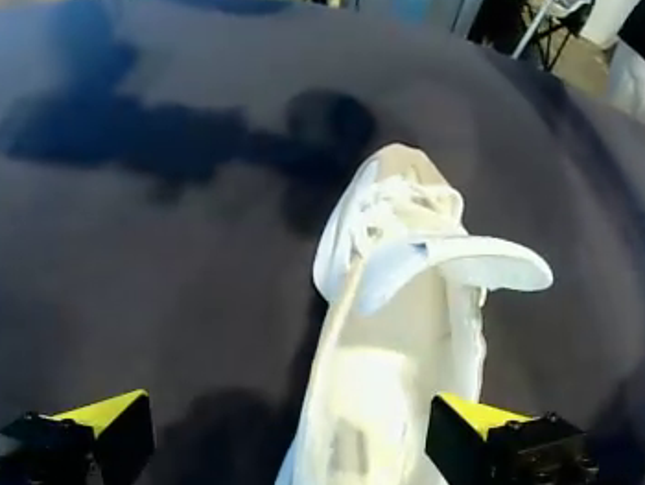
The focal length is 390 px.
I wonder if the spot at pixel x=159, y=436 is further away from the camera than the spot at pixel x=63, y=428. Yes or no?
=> Yes.
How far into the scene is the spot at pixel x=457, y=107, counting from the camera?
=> 40 cm.
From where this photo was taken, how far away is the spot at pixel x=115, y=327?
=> 25 cm.
